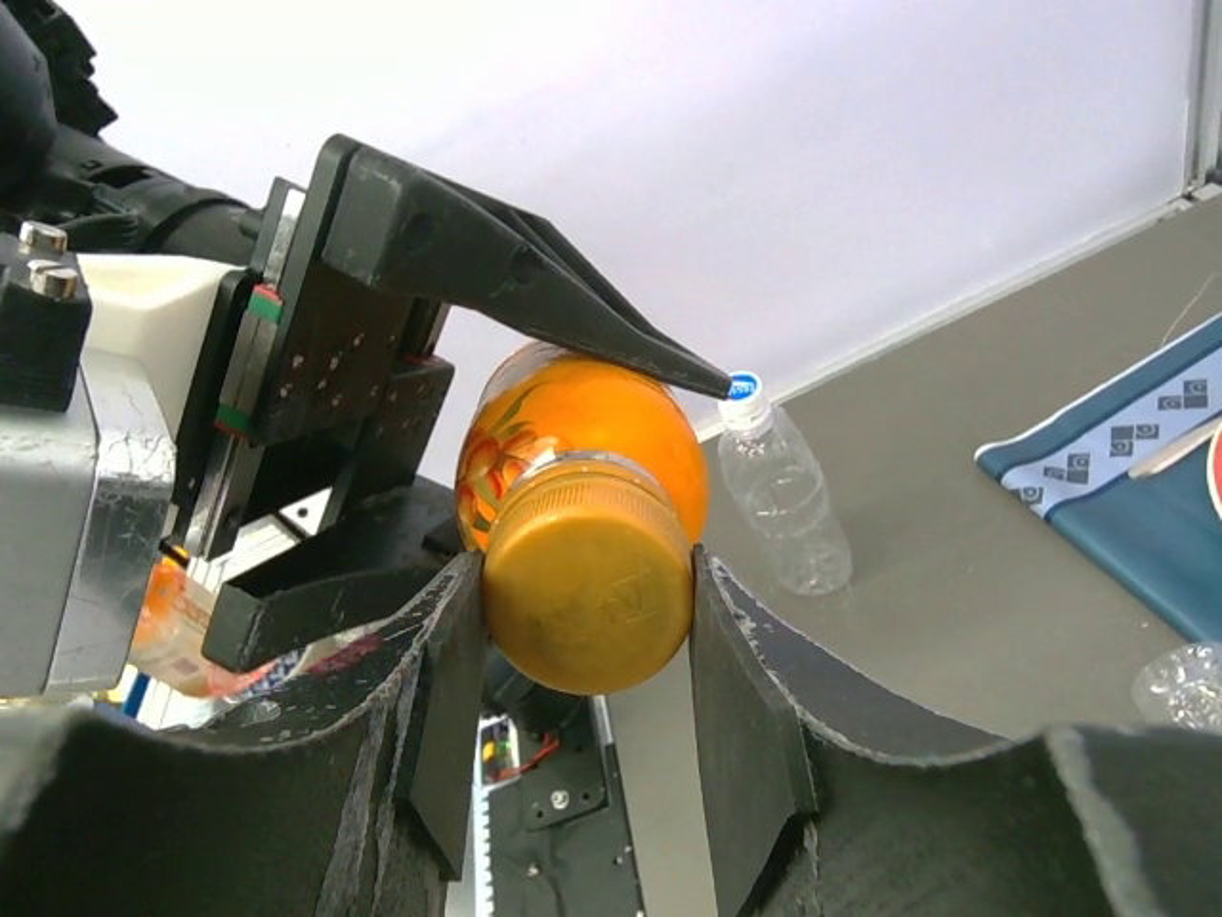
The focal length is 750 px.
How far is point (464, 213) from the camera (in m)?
0.14
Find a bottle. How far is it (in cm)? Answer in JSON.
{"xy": [770, 469], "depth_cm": 51.0}
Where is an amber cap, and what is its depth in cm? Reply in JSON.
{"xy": [587, 568], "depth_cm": 13.1}
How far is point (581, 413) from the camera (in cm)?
16.6
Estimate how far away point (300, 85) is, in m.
0.58
